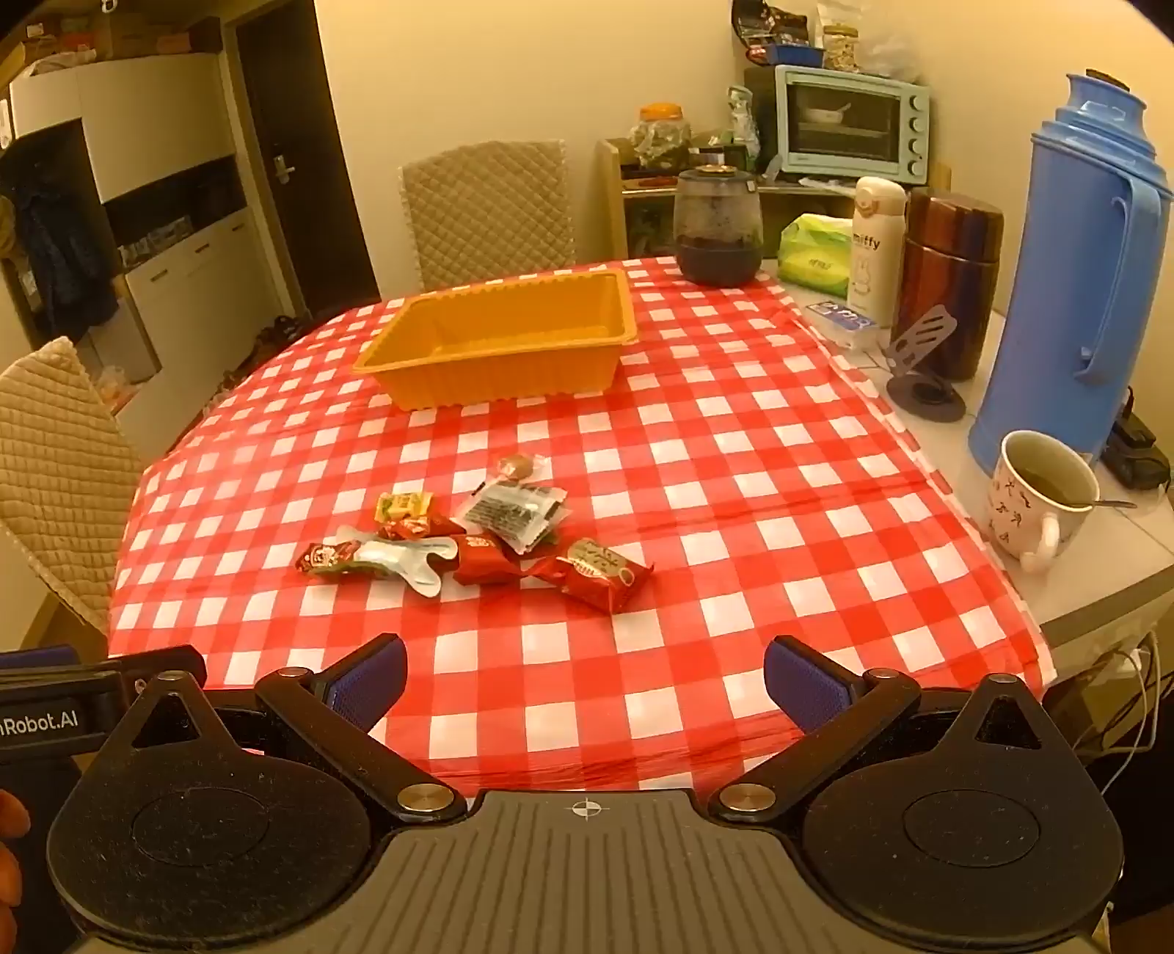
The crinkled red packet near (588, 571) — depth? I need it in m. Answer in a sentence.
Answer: The distance between the lens and the crinkled red packet near (588, 571) is 0.321 metres.
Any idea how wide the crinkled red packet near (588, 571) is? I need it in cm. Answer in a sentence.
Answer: To fit around the crinkled red packet near (588, 571), the fingers should spread 3.5 centimetres.
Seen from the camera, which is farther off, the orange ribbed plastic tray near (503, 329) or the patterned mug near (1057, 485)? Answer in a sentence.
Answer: Of the orange ribbed plastic tray near (503, 329) and the patterned mug near (1057, 485), the more remote from the camera is the orange ribbed plastic tray.
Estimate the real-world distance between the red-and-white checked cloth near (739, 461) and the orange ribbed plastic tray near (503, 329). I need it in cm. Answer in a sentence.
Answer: Measured point to point, the red-and-white checked cloth near (739, 461) and the orange ribbed plastic tray near (503, 329) are 35.5 centimetres apart.
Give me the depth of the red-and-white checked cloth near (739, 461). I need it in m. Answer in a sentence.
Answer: From the viewpoint of this photo, the red-and-white checked cloth near (739, 461) is 0.422 metres away.
